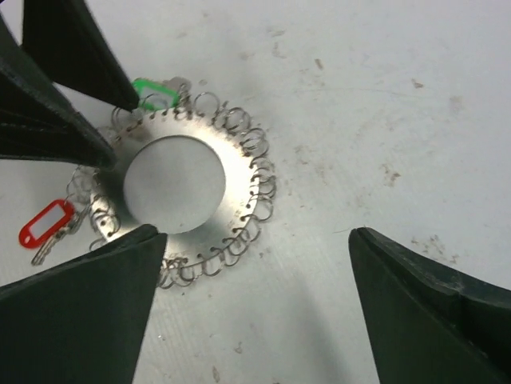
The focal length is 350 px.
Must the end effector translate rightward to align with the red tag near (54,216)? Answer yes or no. No.
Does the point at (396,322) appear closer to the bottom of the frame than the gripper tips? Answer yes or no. Yes.
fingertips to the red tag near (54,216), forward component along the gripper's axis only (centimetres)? Approximately 8.6 centimetres.
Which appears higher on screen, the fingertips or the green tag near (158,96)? The green tag near (158,96).
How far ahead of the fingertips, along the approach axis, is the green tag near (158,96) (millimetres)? Approximately 188 millimetres.
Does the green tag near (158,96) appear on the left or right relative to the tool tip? Left.
